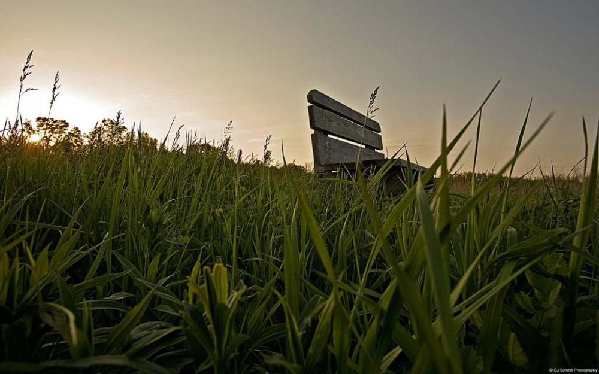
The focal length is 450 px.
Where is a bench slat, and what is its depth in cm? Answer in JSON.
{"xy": [338, 151], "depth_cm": 347.6}
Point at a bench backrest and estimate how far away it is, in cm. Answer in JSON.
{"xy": [341, 129], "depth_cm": 361.2}
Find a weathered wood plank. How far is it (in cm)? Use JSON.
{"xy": [342, 127], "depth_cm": 362.5}
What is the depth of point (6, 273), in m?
0.909
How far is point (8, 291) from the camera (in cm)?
91.2
